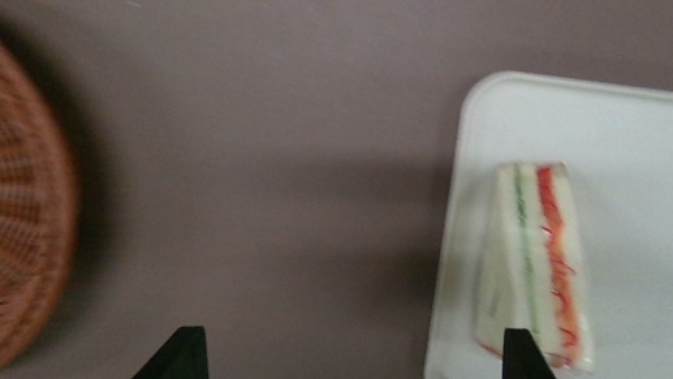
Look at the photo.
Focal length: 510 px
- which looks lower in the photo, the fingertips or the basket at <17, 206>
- the fingertips
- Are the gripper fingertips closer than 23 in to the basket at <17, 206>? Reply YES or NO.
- YES
